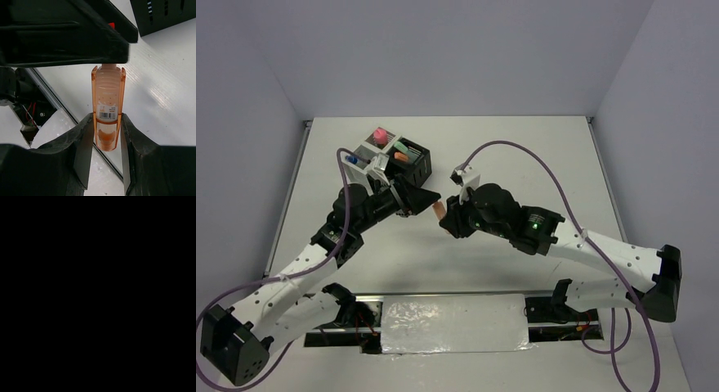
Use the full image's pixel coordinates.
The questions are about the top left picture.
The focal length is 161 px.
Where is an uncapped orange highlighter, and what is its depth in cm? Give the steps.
Position in the image: (108, 102)
Opposite edges: (92, 107), (122, 107)
Span in the image = 122 - 92 = 30 px
True span ≈ 2.5 cm
Depth = focal length × true span / span in the image = 161 × 2.5 / 30 = 13.4 cm
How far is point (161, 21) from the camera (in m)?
0.350
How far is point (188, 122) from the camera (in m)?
0.333
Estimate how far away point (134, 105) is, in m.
0.374
